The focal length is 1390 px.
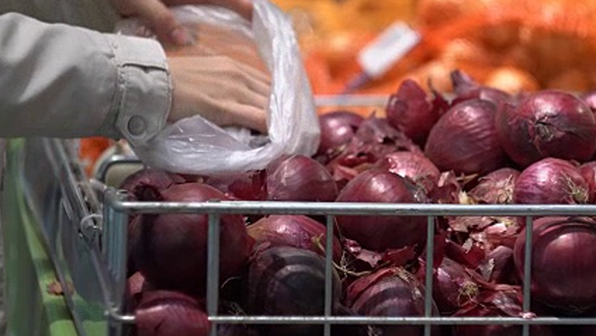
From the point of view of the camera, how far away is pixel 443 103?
5.17 feet

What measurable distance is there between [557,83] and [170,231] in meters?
1.69

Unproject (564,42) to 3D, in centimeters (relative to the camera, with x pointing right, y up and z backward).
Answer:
(50, 24, -262)

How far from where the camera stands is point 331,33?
3139mm

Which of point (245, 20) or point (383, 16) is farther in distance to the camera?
point (383, 16)

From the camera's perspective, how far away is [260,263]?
112cm

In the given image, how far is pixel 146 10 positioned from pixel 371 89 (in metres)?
1.24

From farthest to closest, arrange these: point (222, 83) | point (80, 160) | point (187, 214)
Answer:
point (80, 160) → point (222, 83) → point (187, 214)

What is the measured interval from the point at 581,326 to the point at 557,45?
5.09 ft

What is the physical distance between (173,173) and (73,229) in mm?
107

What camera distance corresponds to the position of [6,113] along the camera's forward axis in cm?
111

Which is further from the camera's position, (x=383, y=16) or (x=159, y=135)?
(x=383, y=16)

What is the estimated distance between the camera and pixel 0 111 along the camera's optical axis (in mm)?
1113

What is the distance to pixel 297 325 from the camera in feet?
3.58

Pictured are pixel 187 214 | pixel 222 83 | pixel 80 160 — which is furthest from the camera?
pixel 80 160

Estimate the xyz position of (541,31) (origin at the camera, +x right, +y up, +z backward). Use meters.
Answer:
(0.46, 0.26, -2.64)

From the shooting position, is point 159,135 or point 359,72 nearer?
point 159,135

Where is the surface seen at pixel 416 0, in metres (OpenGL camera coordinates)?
(0.28, 0.39, -3.23)

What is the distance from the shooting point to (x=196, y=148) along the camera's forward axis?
125 centimetres

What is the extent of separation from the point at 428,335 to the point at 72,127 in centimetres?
34

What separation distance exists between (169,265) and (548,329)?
0.31 metres

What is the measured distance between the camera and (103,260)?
3.56 feet

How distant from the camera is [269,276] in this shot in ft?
3.61
